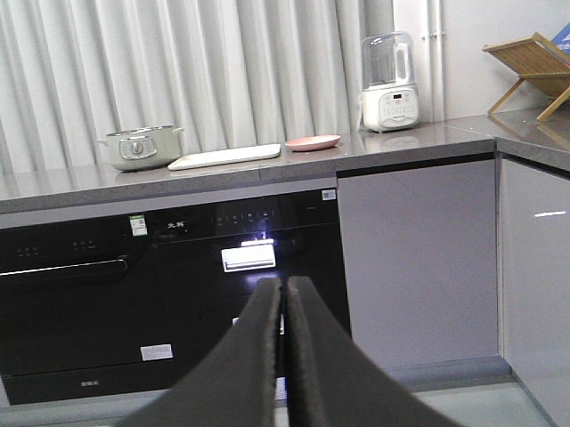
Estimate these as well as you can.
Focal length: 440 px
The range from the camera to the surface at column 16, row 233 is five feet.
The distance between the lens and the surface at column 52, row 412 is five feet.
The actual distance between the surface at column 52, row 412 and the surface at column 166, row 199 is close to three feet.
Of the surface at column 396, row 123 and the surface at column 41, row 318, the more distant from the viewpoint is the surface at column 396, row 123.
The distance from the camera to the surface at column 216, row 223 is four feet.
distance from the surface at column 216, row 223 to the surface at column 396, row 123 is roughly three feet
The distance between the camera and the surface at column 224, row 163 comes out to five feet.
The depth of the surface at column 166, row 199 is four feet.
